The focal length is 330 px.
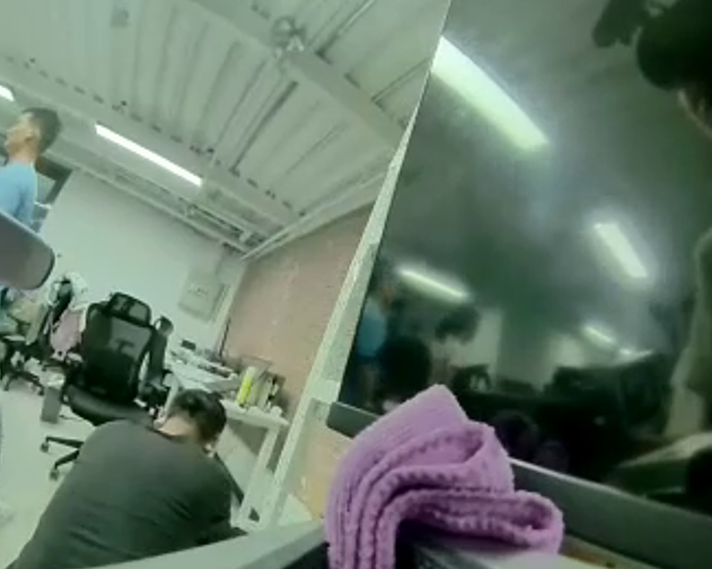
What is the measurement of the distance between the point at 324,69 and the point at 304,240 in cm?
183.5

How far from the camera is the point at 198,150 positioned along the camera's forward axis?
344.3 centimetres

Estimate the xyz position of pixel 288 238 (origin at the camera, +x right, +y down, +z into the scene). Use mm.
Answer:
(-795, -562, 3998)

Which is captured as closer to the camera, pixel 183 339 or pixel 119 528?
pixel 119 528

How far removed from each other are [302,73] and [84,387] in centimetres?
247.6

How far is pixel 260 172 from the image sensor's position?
354.9 cm

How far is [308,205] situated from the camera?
3894mm

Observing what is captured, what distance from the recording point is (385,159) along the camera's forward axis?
103.10 inches

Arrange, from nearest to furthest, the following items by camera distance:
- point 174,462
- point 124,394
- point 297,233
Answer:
point 174,462 → point 124,394 → point 297,233

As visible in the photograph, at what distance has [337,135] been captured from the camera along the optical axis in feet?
8.780

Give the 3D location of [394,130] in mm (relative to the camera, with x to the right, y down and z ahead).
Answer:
(261, -1093, 2325)

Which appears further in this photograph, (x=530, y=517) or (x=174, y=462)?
(x=174, y=462)

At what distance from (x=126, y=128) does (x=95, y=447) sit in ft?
12.078

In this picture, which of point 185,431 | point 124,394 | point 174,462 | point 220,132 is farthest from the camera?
point 220,132

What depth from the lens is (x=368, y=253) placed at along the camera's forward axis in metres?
0.887

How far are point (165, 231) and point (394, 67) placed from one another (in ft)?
12.800

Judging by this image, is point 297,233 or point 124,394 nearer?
point 124,394

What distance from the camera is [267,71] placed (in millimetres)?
2259

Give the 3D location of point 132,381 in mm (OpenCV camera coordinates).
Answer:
(-1665, 640, 2120)

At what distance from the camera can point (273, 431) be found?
1.913 m

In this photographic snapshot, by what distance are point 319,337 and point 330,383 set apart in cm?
159.7

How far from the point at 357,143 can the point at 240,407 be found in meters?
2.182

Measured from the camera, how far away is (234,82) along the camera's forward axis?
242.8 cm
